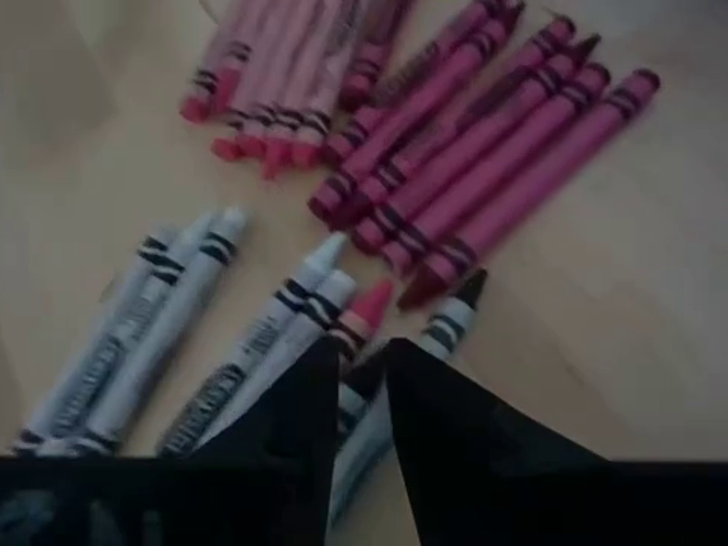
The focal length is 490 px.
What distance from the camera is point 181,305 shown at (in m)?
0.13

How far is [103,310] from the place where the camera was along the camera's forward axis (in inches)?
5.28

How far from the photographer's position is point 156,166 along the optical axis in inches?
6.08

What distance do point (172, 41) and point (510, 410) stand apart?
17.2 centimetres

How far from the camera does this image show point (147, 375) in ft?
0.41

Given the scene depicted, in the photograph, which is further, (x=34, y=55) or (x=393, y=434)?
(x=34, y=55)

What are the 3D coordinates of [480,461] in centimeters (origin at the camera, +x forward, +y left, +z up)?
(6.2, -1.4, -2.3)

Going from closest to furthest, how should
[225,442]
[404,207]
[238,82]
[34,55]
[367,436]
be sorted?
1. [225,442]
2. [367,436]
3. [404,207]
4. [238,82]
5. [34,55]

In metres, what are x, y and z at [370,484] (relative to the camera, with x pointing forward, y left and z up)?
(0.112, -0.001, -0.048)

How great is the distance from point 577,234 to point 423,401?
7.1 centimetres

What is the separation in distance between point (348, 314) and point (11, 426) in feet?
0.33

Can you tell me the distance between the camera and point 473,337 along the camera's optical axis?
0.398ft

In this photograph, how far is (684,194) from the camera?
128 mm

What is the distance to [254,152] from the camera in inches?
5.83

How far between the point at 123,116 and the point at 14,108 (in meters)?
0.05

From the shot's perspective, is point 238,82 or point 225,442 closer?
point 225,442

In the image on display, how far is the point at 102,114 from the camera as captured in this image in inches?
6.55

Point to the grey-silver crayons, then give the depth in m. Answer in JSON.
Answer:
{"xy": [163, 342], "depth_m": 0.128}
